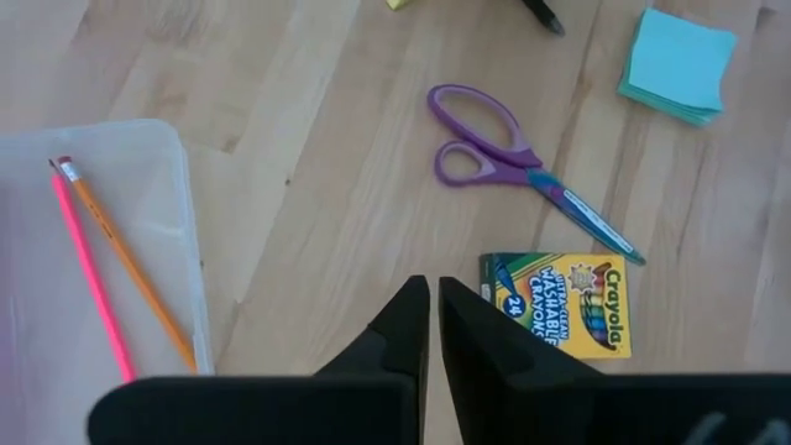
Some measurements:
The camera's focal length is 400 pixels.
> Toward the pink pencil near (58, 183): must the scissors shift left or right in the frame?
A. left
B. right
A
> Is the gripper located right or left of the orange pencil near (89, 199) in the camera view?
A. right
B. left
A
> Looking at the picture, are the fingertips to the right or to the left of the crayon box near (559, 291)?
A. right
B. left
B
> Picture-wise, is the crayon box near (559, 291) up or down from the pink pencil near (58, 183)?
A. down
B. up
A
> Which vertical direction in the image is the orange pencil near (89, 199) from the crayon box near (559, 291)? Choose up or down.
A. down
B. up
B
